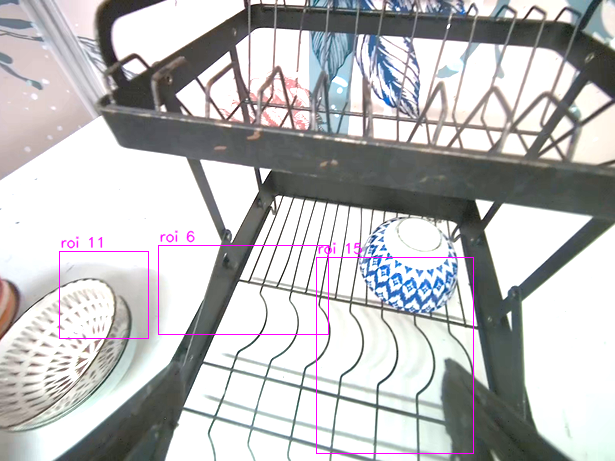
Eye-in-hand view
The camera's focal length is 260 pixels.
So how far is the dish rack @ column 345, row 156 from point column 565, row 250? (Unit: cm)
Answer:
18.0
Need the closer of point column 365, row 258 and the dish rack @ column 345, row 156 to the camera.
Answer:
dish rack @ column 345, row 156
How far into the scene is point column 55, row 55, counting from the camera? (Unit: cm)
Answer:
57.8
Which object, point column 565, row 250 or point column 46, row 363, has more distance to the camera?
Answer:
point column 46, row 363
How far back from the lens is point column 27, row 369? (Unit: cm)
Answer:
24.6
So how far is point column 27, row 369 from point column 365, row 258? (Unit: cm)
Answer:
34.6
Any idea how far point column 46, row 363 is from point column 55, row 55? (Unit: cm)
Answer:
65.3
